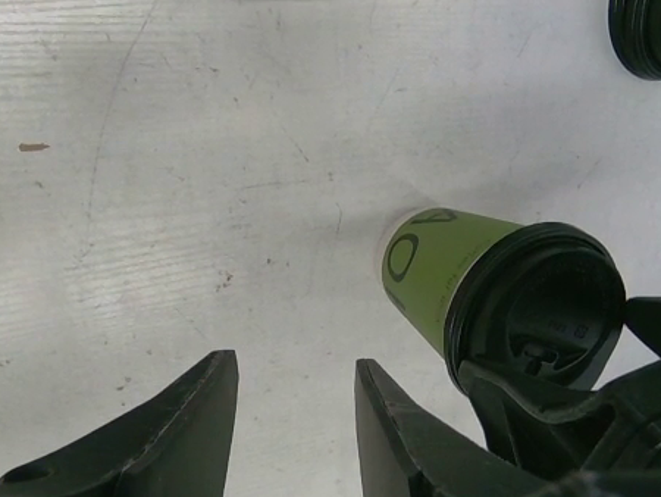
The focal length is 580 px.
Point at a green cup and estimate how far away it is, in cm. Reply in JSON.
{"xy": [529, 297], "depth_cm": 24.2}
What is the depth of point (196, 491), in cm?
10.6
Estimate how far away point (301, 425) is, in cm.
36.9
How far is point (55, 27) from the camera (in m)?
0.247
